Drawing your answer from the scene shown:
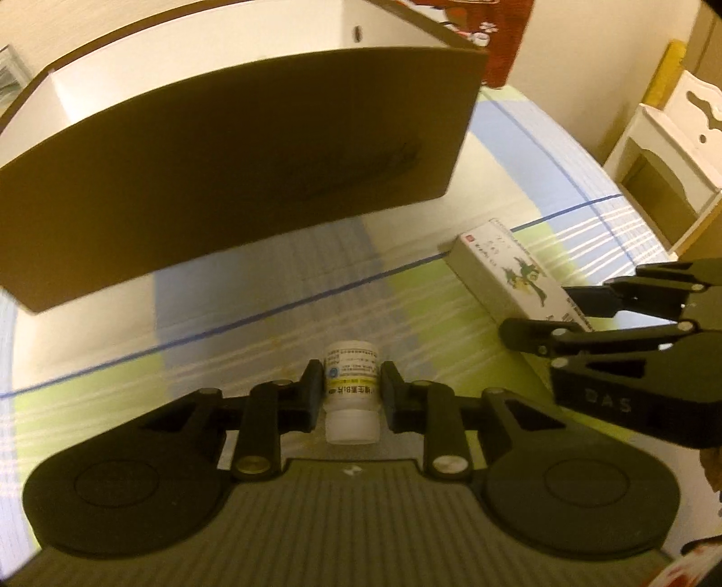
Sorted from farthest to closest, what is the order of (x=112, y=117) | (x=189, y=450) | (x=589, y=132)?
(x=589, y=132) > (x=112, y=117) > (x=189, y=450)

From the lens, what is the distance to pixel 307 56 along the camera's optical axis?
0.383 ft

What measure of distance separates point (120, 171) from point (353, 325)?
0.489 feet

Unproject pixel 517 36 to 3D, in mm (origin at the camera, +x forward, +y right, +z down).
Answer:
(281, 197, -297)

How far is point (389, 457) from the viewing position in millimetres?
150

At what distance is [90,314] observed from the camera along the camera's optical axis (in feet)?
0.587

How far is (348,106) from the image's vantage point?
148 millimetres

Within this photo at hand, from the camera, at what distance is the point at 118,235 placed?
15.8 centimetres

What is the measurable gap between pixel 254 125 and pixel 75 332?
182 millimetres

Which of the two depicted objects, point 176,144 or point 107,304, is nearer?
point 176,144

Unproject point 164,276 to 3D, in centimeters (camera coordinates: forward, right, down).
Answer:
(19.7, -12.3, -0.7)

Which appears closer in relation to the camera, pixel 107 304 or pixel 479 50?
pixel 479 50

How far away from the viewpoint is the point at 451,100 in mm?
163

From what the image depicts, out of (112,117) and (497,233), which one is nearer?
(112,117)

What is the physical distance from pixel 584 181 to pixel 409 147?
0.224 metres

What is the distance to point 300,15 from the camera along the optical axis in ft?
0.892

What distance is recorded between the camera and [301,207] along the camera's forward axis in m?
0.201

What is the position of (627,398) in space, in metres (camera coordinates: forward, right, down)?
(0.081, 0.093, 0.038)

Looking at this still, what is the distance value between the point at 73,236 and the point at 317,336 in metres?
0.156

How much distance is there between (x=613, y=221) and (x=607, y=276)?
0.079m

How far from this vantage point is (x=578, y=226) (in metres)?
0.240

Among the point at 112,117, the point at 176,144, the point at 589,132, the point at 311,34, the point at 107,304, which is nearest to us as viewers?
the point at 112,117

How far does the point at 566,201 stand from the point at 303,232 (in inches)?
9.24
